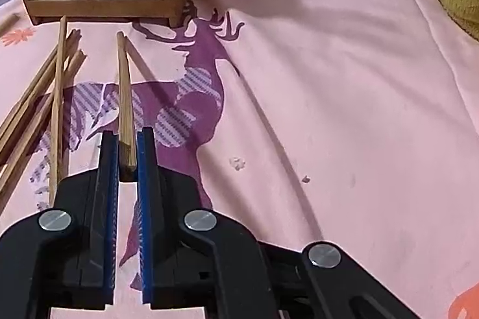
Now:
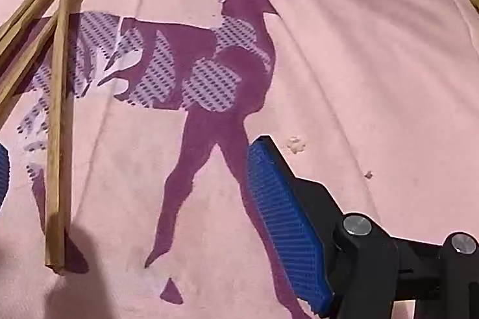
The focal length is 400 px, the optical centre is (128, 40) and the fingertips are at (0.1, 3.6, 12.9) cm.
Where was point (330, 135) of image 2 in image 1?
[262, 151]
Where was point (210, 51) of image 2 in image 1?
[172, 99]
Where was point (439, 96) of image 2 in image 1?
[388, 98]
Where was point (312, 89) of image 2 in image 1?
[253, 116]
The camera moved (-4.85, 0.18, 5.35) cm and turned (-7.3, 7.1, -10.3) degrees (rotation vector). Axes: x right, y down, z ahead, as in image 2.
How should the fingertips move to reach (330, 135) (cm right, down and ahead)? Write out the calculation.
Match in image 1: (262, 151)
Lens distortion: too large to triangulate
Depth by eye ≈ 15.6 cm
Right of the camera ≈ 8.8 cm
Down from the camera ≈ 4.2 cm
From the fingertips = (right, down, depth) - fingertips = (8.8, 4.2, 15.6) - (0.1, 3.6, 12.9) = (8.7, 0.6, 2.7) cm
Between the fingers? no
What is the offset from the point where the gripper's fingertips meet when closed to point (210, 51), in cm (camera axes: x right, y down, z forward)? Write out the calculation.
Match in image 1: (172, 99)
Lens distortion: small
Without the rotation = (172, 99) rotated by (7.3, -7.1, 10.3) degrees = (116, 50)
Parallax in x = 116 - 210 = -94 px
Pixels from centre = 116 - 128 = -12 px
Depth = (focal length · move right - pixels from centre · move ahead) / parallax = (400 · (-4.85) - (-12) · 5.35) / (-94) = (-1940 - (-64.2)) / (-94) = -1875.8 / (-94) = 20.0 cm
Right of the camera = (x - centre x) · depth / focal length = (210 - 128) · 20.0 / 400 = 4.1 cm
Down from the camera = (y - centre y) · depth / focal length = (51 - 40) · 20.0 / 400 = 0.6 cm
From the fingertips = (right, down, depth) - fingertips = (4.1, 0.6, 20.0) - (0.1, 3.6, 12.9) = (4.0, -3.0, 7.1) cm
Between the fingers? no
